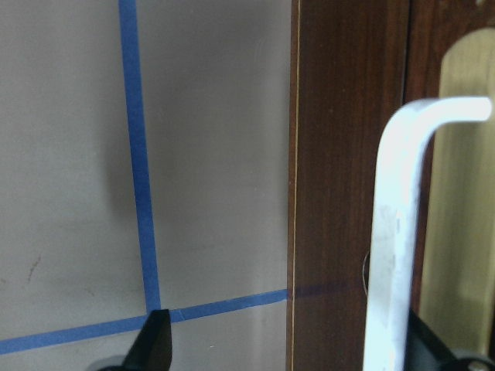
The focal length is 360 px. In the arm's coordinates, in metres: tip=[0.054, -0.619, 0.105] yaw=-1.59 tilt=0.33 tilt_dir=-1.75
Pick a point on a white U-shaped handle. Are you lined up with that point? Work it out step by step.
White U-shaped handle: at (407, 131)
Where the gripper would land: (219, 243)
Offset right in the picture ≈ 0.021 m
Offset up in the picture ≈ 0.080 m
Picture right, in the arm's axes = (cos(yaw), sin(yaw)) = (cos(-1.59), sin(-1.59)) = (-0.019, -1.000)
Picture up, in the arm's axes = (-sin(yaw), cos(yaw)) = (1.000, -0.019)
Move = offset right * picture right + offset up * picture up = 0.021 * (-0.019, -1.000) + 0.080 * (1.000, -0.019) = (0.080, -0.023) m
New position = tip + move = (0.054, -0.619) + (0.080, -0.023) = (0.134, -0.642) m
Distance to move = sqrt(0.080^2 + (-0.023)^2) = 0.083 m
Lined up (within 0.02 m)? 0.083 >= 0.02, so no
